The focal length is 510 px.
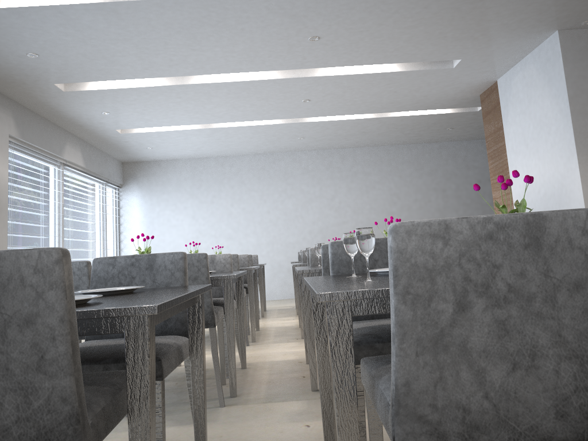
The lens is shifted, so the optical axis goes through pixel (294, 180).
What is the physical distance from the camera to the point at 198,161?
8.82 metres

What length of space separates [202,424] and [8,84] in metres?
4.31

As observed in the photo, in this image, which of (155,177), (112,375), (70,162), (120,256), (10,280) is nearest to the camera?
(10,280)

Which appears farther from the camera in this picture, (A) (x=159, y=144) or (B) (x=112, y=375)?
(A) (x=159, y=144)

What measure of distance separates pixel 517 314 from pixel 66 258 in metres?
0.80

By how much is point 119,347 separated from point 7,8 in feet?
9.33

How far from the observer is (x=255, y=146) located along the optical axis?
8.22m

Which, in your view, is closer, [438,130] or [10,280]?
[10,280]

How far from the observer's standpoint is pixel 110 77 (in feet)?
15.8

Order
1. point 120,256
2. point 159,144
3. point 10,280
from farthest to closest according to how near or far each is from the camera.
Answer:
1. point 159,144
2. point 120,256
3. point 10,280

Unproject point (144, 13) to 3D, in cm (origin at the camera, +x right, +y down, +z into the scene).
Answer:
(-107, -120, 364)

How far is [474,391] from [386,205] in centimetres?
801

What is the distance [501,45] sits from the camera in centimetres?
469

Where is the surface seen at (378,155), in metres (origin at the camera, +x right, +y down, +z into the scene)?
(1.47, -0.44, 8.88)

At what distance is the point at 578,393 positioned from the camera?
840 mm

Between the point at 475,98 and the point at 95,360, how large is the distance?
5863mm

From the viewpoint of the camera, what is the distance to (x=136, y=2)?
3.47 metres

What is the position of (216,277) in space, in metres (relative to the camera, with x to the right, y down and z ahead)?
(-0.42, 0.52, 2.72)

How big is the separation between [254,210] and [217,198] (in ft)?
2.18

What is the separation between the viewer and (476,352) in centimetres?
86

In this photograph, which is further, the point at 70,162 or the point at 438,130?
the point at 438,130

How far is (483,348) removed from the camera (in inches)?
33.7

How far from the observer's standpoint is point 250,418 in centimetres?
229
